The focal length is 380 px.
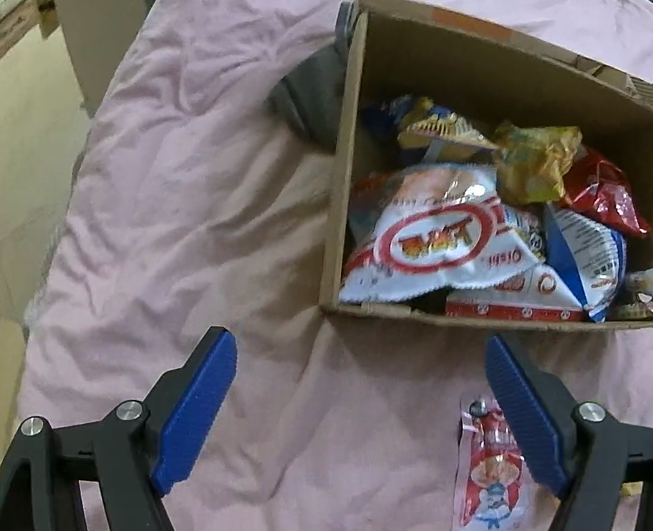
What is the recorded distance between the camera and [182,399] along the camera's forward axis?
0.264 ft

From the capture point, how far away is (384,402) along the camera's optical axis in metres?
0.229

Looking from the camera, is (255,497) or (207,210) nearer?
(255,497)

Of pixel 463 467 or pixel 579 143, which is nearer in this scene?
pixel 463 467

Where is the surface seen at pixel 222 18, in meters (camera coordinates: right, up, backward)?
(-0.121, 0.266, -0.339)

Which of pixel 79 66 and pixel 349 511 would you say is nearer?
pixel 349 511

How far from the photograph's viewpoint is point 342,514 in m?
0.191

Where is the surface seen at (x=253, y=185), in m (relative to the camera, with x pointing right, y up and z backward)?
(-0.059, 0.063, -0.292)

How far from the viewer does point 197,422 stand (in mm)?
85

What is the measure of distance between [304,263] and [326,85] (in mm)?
166

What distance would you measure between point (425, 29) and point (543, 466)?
24.0 centimetres

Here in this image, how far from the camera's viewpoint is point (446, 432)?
0.223 m

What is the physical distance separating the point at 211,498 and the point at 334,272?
15.9 cm

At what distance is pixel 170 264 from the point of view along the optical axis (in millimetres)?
241

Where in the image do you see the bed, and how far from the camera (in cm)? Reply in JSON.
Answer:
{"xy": [210, 185], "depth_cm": 28.6}

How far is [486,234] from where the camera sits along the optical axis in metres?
0.195

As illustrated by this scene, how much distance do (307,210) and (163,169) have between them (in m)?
0.128

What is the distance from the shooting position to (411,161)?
234 mm
